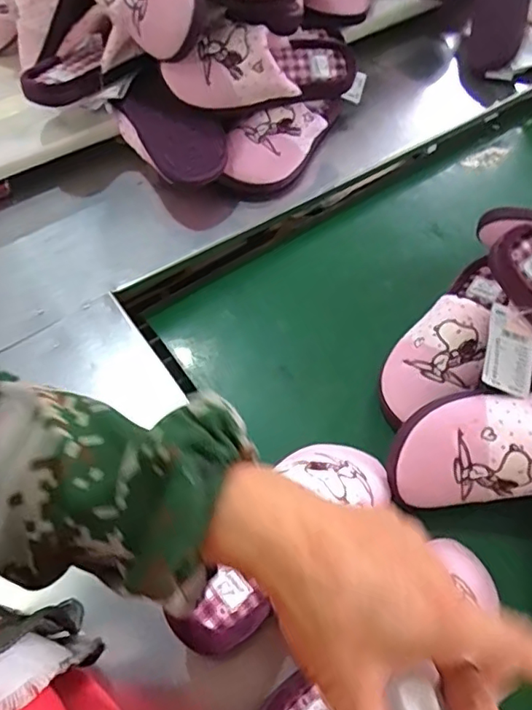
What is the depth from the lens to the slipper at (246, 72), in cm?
67.1
